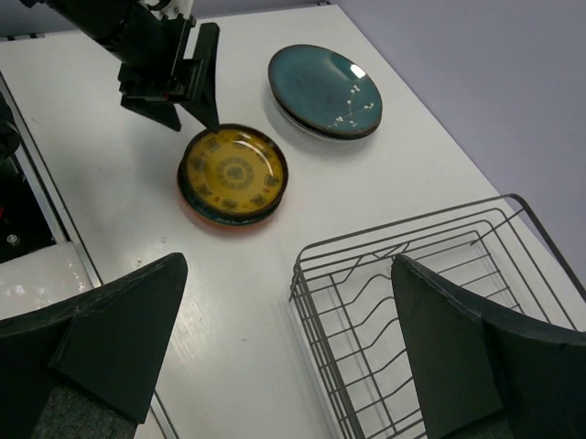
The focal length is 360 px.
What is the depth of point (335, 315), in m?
0.482
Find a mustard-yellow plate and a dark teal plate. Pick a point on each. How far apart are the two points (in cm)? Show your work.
Mustard-yellow plate: pixel (233, 169), depth ≈ 52.4 cm
Dark teal plate: pixel (318, 86), depth ≈ 64.7 cm
Difference across the image ≈ 21.1 cm
Depth difference = 64.7 − 52.4 = 12.3 cm
Straight-line distance = √(difference across the image² + depth difference²) = √(21.1² + 12.3²) = 24.4 cm
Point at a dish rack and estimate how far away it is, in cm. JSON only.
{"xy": [479, 246], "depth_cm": 62.7}
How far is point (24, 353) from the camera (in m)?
0.064
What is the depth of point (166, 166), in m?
0.512
